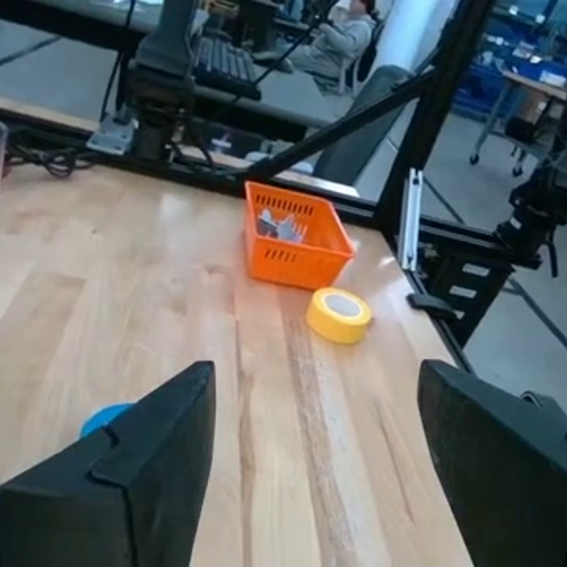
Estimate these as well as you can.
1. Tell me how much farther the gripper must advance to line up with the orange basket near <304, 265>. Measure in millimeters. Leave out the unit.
414
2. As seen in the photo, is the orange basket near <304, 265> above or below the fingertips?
above
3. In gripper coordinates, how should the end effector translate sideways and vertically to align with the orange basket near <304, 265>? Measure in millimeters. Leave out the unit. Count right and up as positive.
[26, -105]
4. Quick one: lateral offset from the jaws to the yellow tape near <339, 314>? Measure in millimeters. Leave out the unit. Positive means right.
55
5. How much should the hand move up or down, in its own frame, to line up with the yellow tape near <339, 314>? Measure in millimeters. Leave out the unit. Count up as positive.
-133
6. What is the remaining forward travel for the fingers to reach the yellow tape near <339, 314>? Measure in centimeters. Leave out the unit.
35.0
